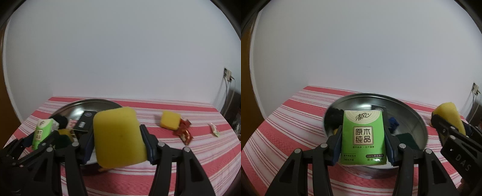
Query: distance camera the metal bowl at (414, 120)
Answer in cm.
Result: Approx. 23.1 cm.
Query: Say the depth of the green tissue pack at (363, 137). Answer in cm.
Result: Approx. 8.8 cm.
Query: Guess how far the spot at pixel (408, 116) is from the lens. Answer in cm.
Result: Approx. 24.9 cm.
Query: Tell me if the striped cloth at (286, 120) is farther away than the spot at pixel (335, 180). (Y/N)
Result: Y.
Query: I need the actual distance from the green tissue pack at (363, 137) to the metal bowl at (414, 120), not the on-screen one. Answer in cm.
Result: Approx. 20.6 cm.
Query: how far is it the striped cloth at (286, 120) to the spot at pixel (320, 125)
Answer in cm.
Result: Approx. 12.9 cm.
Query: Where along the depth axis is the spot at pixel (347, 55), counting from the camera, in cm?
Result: Approx. 36.5 cm.
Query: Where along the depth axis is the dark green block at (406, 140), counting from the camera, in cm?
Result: Approx. 17.5 cm.
